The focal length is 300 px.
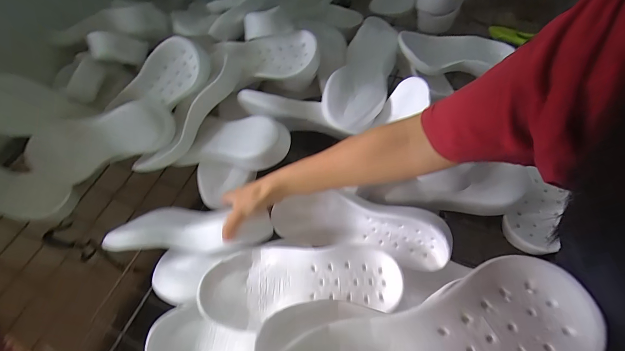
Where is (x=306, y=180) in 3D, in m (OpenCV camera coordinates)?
(-0.009, 0.007, 0.420)

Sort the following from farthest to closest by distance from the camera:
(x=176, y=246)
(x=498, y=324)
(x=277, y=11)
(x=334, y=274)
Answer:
(x=277, y=11) > (x=176, y=246) > (x=334, y=274) > (x=498, y=324)

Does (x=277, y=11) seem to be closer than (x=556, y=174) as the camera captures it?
No

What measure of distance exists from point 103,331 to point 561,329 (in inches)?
25.53

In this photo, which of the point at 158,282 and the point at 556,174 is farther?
the point at 158,282

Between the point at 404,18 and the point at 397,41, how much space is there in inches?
10.90

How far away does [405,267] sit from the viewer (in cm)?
49.4

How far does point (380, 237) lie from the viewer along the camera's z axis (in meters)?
0.487

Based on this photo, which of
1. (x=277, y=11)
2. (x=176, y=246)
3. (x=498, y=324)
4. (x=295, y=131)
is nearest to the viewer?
(x=498, y=324)

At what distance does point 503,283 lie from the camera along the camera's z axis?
28.2cm

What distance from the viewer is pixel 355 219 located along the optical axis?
499 mm

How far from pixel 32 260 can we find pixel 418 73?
0.881m

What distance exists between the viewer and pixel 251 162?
551 millimetres

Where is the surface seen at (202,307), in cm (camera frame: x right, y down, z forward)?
(-15.6, 18.8, 42.6)

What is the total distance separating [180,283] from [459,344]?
0.419 metres

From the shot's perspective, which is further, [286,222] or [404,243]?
[286,222]

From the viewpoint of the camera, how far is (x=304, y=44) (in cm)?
59.2

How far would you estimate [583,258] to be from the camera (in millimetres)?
263

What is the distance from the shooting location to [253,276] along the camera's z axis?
0.462m

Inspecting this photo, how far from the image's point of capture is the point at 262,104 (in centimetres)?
57.2

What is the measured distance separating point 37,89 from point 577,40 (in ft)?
2.706

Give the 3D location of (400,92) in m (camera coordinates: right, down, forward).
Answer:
(0.158, -0.149, 0.540)

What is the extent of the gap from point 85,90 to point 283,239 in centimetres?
51.0
